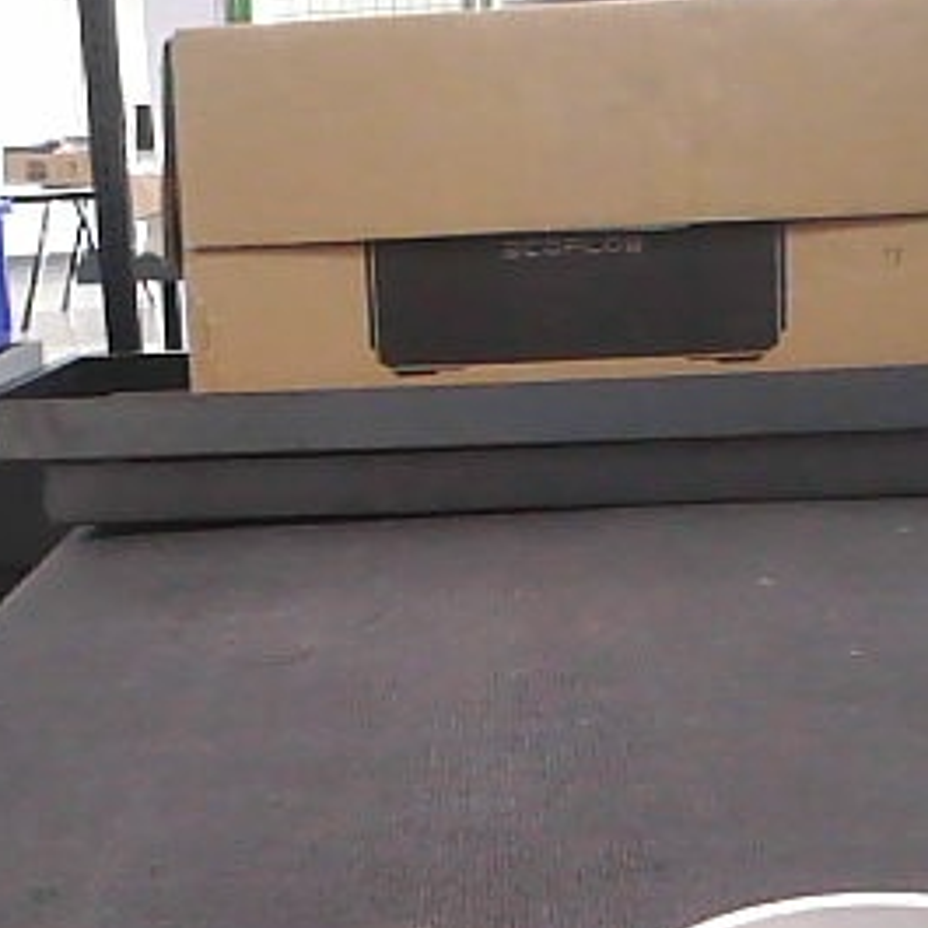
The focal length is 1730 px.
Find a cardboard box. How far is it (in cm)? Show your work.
Pixel: (649, 187)
Opposite edges: (572, 6), (588, 377)
Size in the image = √((588 − 572)² + (377 − 6)²) = 371 px
Actual size ≈ 21.1 cm
Depth = focal length × actual size / size in the image = 1730 × 21.1 / 371 = 98.4 cm
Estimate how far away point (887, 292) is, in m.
0.993
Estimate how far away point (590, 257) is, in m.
1.003
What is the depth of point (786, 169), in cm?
98.2
